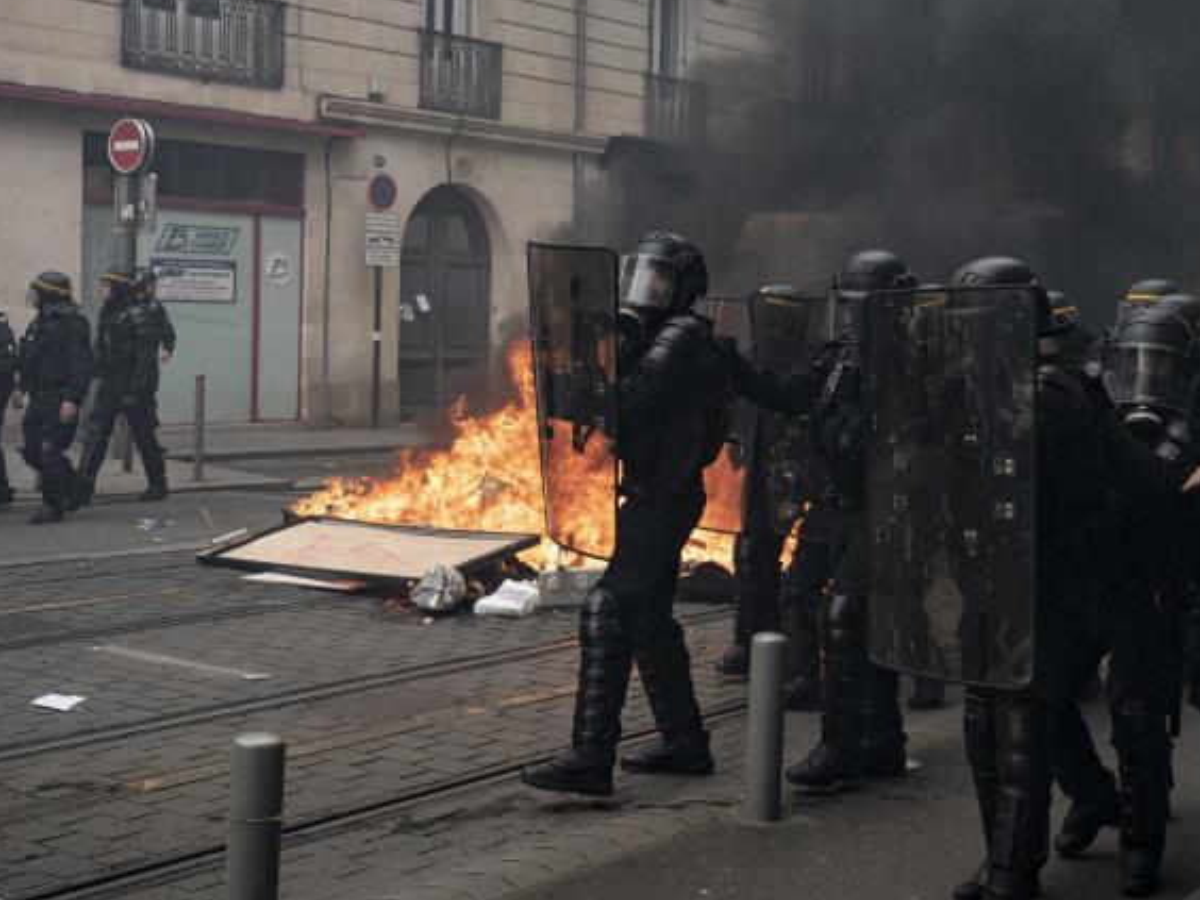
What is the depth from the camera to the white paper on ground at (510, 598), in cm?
870.3
